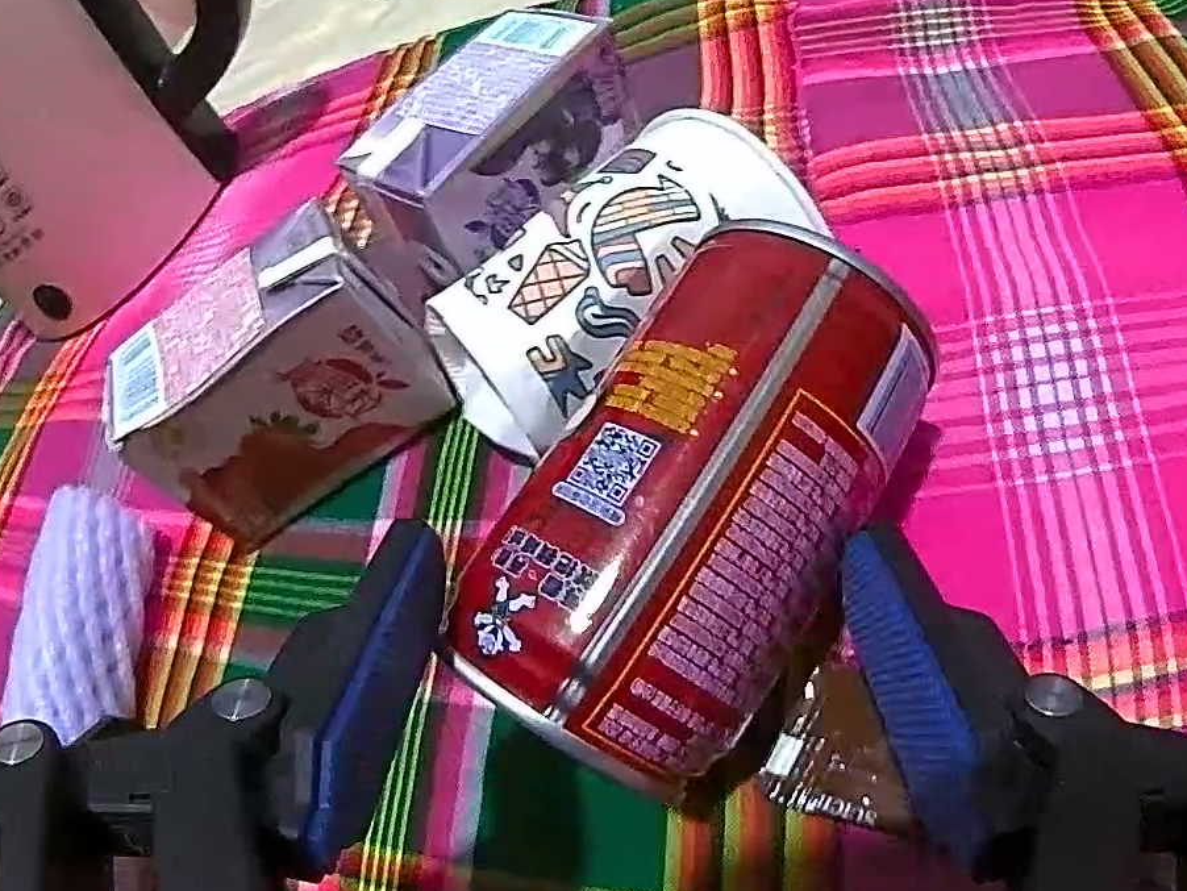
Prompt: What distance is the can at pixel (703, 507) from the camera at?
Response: 10.8 cm.

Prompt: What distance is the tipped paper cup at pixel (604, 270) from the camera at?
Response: 16.4 cm.

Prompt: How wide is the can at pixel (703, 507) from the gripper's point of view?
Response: 4.4 cm.

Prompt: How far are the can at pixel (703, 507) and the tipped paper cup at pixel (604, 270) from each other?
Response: 6.9 cm.

